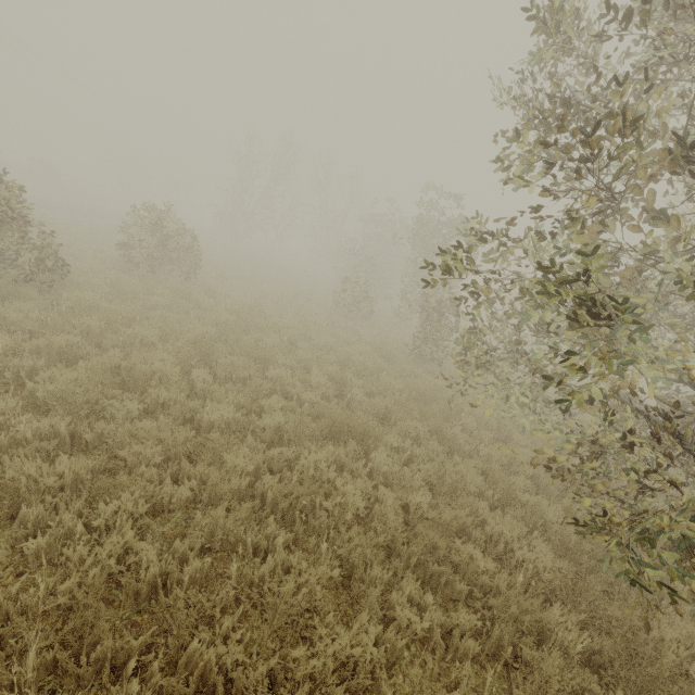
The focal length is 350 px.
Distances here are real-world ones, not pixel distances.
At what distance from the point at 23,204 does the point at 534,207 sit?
444 inches

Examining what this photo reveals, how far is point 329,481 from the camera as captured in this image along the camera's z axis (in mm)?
5223

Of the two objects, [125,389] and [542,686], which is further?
[125,389]

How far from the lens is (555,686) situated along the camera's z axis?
2998 millimetres

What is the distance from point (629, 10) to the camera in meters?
3.36

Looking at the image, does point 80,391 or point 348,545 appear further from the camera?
point 80,391

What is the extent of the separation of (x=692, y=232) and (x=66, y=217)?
27.3 meters

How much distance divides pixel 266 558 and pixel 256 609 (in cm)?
57

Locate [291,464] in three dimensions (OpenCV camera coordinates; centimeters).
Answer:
(-91, 190, 565)

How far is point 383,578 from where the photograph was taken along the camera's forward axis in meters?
3.84

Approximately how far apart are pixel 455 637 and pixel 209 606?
7.94ft

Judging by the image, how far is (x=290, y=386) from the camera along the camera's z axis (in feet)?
24.3

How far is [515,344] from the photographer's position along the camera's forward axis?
718cm

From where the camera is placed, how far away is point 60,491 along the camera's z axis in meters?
3.88

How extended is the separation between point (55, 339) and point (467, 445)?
800 cm

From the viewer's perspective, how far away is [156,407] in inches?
230

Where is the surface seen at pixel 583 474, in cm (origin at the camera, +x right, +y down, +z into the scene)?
(278, 149, 409)

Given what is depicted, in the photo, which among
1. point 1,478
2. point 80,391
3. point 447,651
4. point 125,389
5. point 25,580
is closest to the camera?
point 25,580

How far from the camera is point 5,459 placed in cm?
351

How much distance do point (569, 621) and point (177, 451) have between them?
5095 millimetres

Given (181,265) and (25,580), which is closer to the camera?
(25,580)

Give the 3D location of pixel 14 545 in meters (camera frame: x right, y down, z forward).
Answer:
(-3.11, 1.85, 3.25)

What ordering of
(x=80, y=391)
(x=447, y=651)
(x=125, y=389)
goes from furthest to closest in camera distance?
(x=125, y=389) → (x=80, y=391) → (x=447, y=651)
